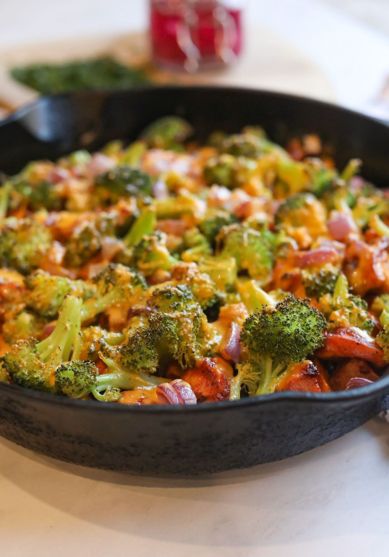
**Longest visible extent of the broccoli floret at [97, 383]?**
About 58 mm, I think.

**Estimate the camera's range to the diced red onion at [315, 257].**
Close to 520 mm.

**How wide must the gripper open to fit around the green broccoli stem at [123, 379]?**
The green broccoli stem at [123, 379]: about 11 mm.

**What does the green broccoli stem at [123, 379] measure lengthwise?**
I'd guess 39 mm.

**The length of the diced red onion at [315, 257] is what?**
I make the diced red onion at [315, 257] about 27 mm.

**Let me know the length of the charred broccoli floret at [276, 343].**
Maybe 66 mm.

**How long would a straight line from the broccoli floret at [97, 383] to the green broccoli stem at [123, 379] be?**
I'd say 16 mm.

